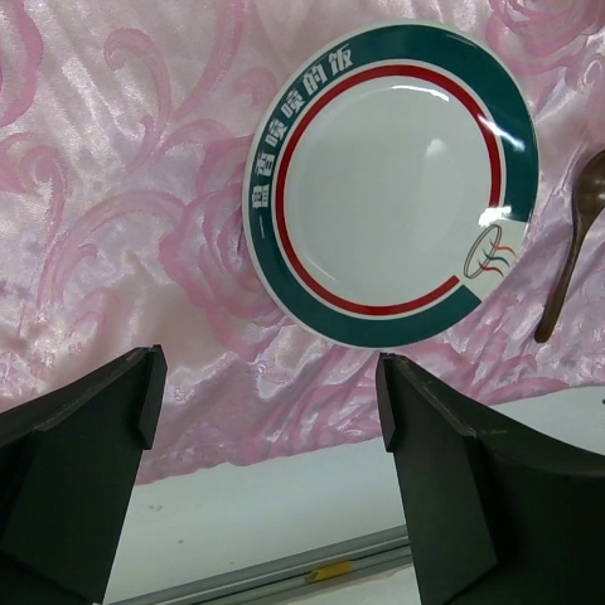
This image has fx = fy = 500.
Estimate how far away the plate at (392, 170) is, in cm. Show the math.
Physical size ≈ 19.5 cm
Edges: (337, 340), (442, 27)
Size in the image = √((442 − 337)² + (340 − 27)²) = 330 px
Depth = focal length × physical size / size in the image = 500 × 19.5 / 330 = 29.5 cm
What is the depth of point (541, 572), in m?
0.063
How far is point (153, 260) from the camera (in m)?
0.291
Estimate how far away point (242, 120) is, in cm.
28.0
